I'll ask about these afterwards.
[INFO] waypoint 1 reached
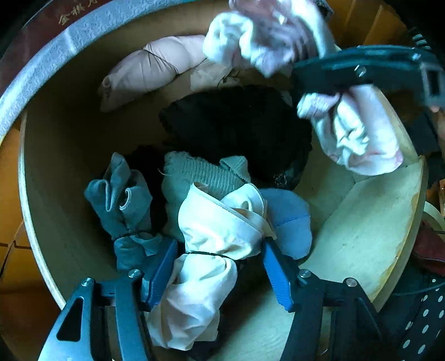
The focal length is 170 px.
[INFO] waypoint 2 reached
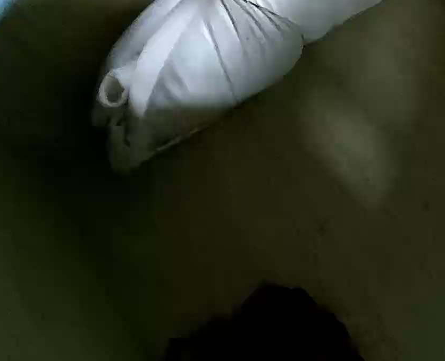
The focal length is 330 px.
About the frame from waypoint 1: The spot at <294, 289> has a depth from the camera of 6.6cm.
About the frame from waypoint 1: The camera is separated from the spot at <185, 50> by 20.0cm.
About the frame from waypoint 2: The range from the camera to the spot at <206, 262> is 19.2cm.
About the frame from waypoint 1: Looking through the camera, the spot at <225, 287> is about 10.0cm away.
